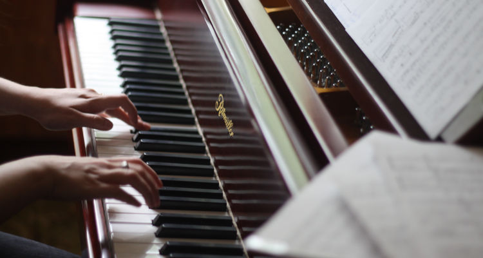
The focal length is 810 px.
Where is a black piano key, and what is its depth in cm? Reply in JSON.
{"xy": [200, 248], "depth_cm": 89.4}
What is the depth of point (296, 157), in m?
0.817
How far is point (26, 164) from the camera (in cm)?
92.3
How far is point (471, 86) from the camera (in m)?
0.810
